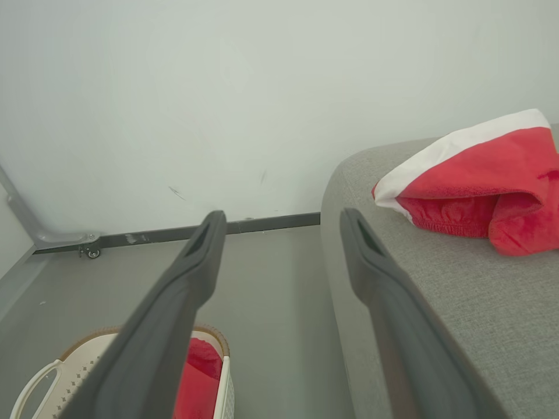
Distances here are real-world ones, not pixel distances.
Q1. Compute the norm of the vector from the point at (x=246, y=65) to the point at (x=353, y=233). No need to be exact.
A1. ~66 centimeters

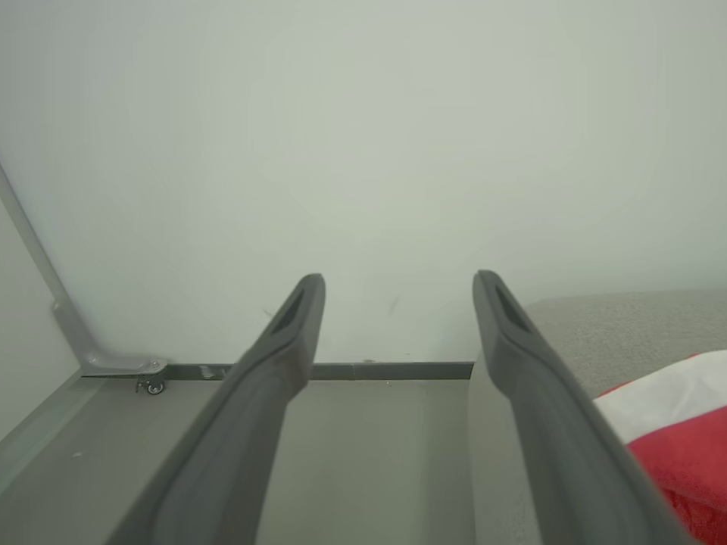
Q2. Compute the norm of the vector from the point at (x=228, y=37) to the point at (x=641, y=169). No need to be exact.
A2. ~66 centimeters

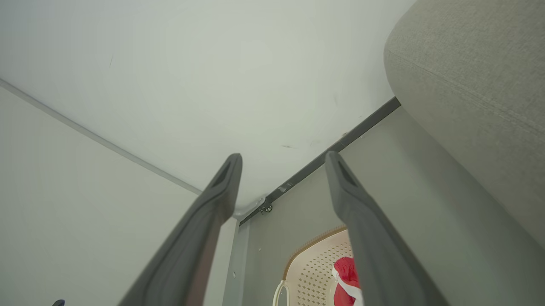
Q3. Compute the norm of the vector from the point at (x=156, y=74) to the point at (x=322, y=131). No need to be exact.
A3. ~63 centimeters

